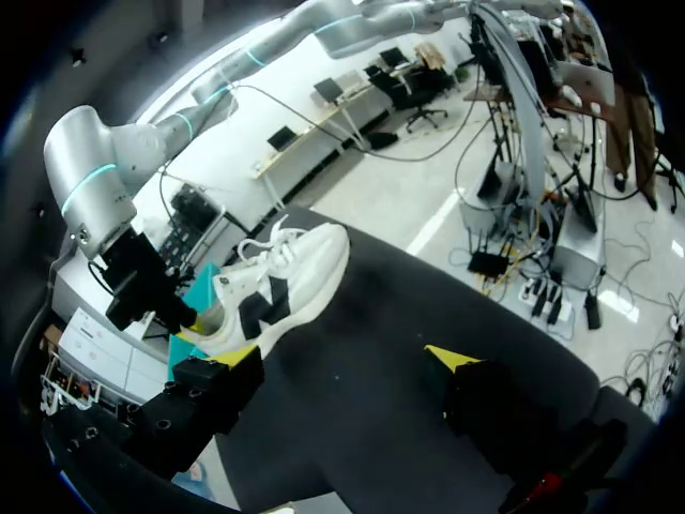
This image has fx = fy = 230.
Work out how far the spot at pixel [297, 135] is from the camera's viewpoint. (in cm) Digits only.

257

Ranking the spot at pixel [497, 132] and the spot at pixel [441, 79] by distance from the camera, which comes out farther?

spot at pixel [441, 79]

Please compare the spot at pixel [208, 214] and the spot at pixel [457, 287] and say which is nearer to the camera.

spot at pixel [457, 287]

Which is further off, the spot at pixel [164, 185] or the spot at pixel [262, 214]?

spot at pixel [262, 214]

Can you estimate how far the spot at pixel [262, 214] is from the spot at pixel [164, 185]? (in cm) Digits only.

153

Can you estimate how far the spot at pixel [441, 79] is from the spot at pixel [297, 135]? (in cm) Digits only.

280

